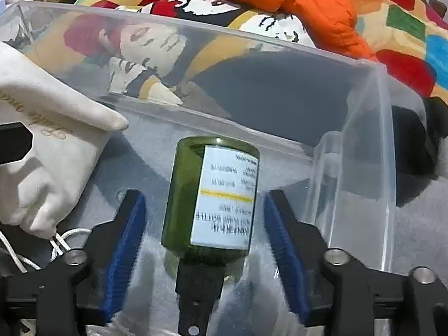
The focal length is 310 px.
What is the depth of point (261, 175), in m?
0.187
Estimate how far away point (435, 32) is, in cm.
51.4
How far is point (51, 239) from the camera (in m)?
0.154
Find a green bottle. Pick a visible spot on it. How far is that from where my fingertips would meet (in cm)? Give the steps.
Where the fingertips would meet: pixel (204, 207), depth ≈ 12.9 cm
Green bottle: pixel (214, 172), depth ≈ 12.6 cm
Forward = object depth - fingertip depth = 12.6 - 12.9 = -0.3 cm
Right of the fingertips ≈ 0.4 cm
Down from the fingertips ≈ -1.6 cm
Total distance = sqrt(forward^2 + right^2 + down^2) = sqrt((-0.3)^2 + 0.4^2 + (-1.6)^2) = 1.7 cm
